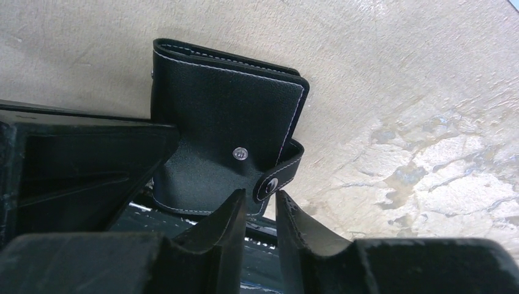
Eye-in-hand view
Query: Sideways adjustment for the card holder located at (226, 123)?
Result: 0.018 metres to the left
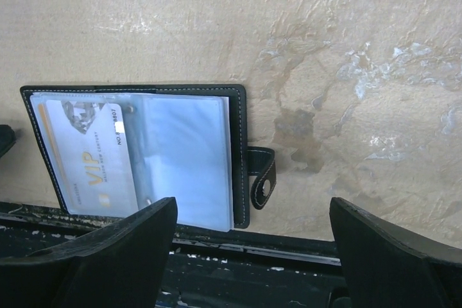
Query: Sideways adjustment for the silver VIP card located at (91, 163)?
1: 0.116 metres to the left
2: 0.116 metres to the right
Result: 1
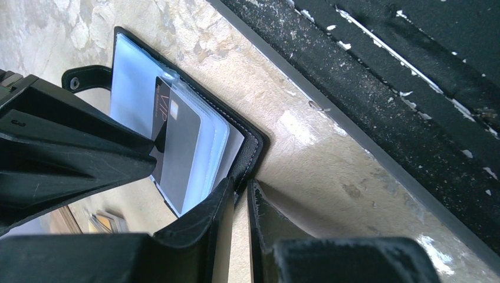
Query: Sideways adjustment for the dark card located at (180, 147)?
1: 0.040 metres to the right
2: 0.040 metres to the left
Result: 2
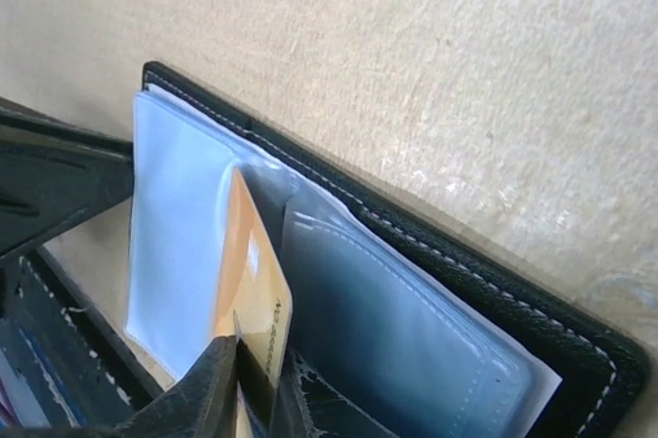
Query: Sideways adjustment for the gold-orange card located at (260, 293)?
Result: 0.001 metres to the right
